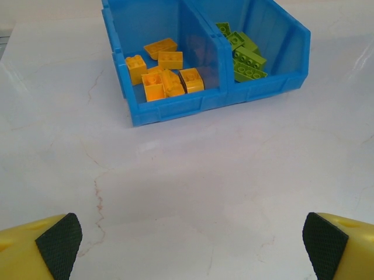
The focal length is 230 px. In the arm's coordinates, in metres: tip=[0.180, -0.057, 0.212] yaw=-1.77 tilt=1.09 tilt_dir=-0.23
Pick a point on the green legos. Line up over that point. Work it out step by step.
Green legos: pixel (243, 52)
Going straight down, the gripper lands at: (182, 278)
Gap right in the picture ≈ 0.117 m
Gap up in the picture ≈ 0.387 m
Picture right, in the arm's axes = (cos(yaw), sin(yaw)) = (cos(-1.77), sin(-1.77)) = (-0.198, -0.980)
Picture up, in the arm's axes = (-sin(yaw), cos(yaw)) = (0.980, -0.198)
Move = gap right × picture right + gap up × picture up = 0.117 × (-0.198, -0.980) + 0.387 × (0.980, -0.198) = (0.356, -0.191) m
Target = tip + move = (0.180, -0.057) + (0.356, -0.191) = (0.536, -0.248) m
Distance to move = √(0.356² + (-0.191)²) = 0.404 m
Lined up before moving (within 0.02 m)? 0.404 ≥ 0.02, so no
